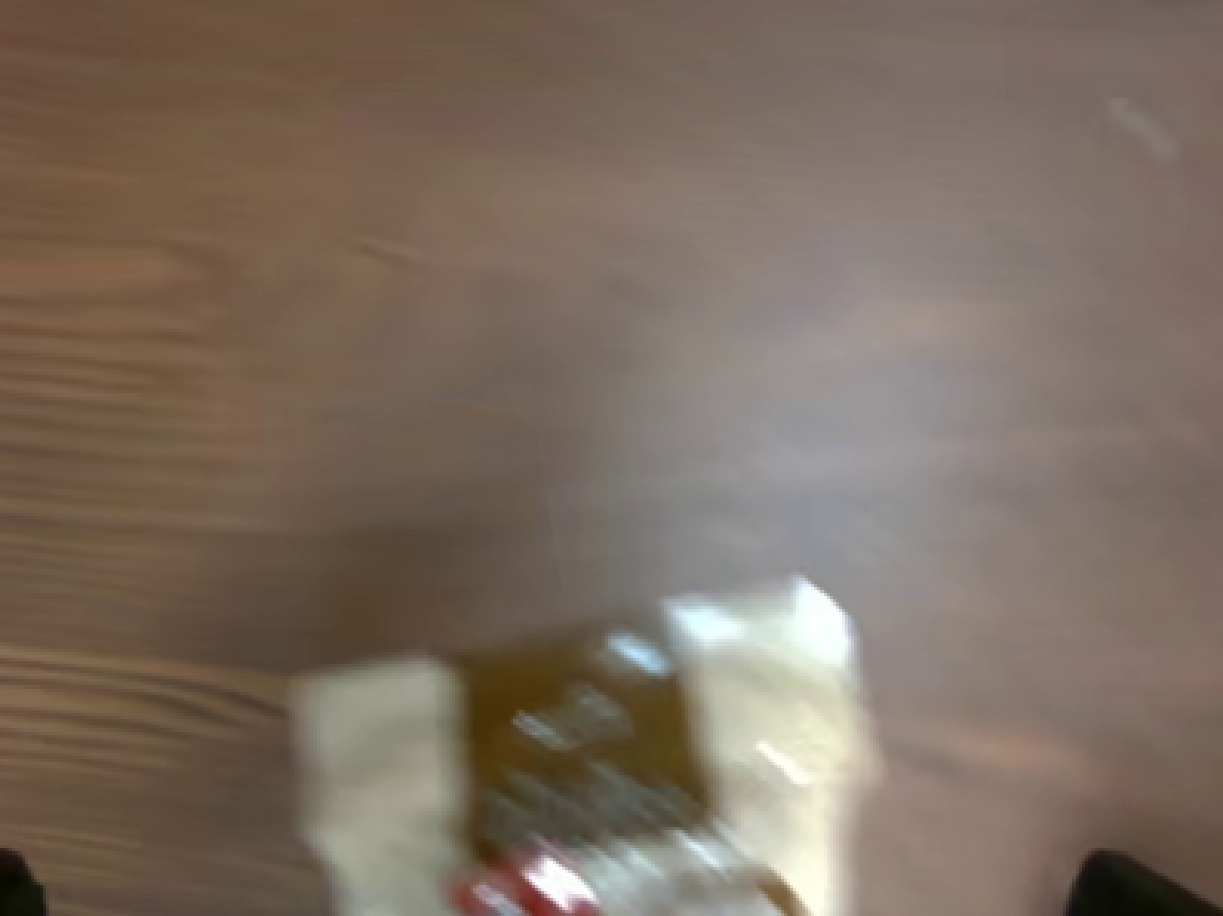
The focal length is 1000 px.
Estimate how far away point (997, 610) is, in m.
0.285
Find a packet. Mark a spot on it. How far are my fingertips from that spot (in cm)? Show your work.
Where the fingertips would meet: pixel (528, 908), depth ≈ 9.5 cm
Packet: pixel (585, 788), depth ≈ 27.1 cm
Ahead = object depth − fingertip depth = 27.1 − 9.5 = 17.6 cm
Right of the fingertips ≈ 1.4 cm
Down from the fingertips ≈ 3.0 cm
Distance = √(ahead² + right² + down²) = √(17.6² + 1.4² + 3.0²) = 17.9 cm
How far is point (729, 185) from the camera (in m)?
0.287
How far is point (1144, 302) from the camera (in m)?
0.281
